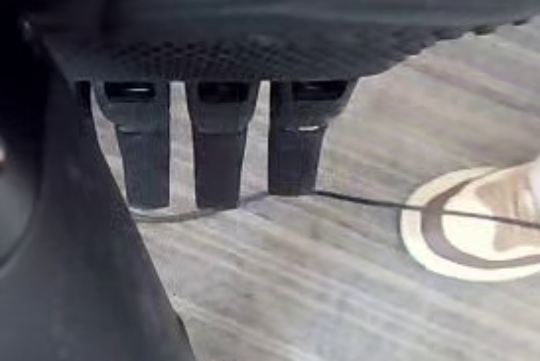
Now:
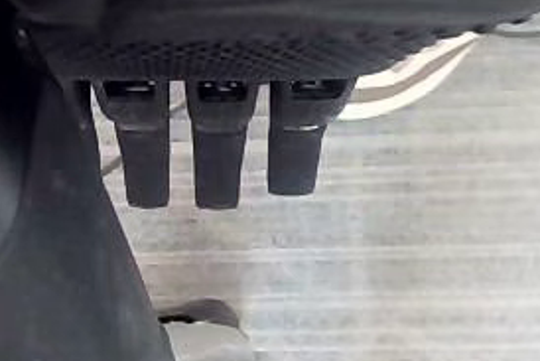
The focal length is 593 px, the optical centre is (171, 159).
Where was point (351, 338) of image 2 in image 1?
out of view
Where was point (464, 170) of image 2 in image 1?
[517, 356]
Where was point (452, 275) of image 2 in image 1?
out of view
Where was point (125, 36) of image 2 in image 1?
on the gripper
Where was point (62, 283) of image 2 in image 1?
on the gripper
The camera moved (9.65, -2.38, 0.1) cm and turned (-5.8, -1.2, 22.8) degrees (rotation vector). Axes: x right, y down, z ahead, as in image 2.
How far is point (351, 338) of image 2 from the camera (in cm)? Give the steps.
Match in image 1: out of view, so can't triangulate
Depth ≈ 56.5 cm
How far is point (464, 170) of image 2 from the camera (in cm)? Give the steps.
Match in image 1: (517, 356)
Lens distortion: small
With the camera's turn undone = (517, 356) rotated by (5.8, 1.2, -22.8) degrees = (566, 145)
Disparity in x = 566 - 464 = 102 px
Pixels from centre = 566 - 171 = 395 px
Depth = (focal length × move right - pixels from centre × move ahead) / disparity = (593 × 9.65 - 395 × 0.1) / 102 = (5722.45 - 39.5) / 102 = 5682.95 / 102 = 55.7 cm
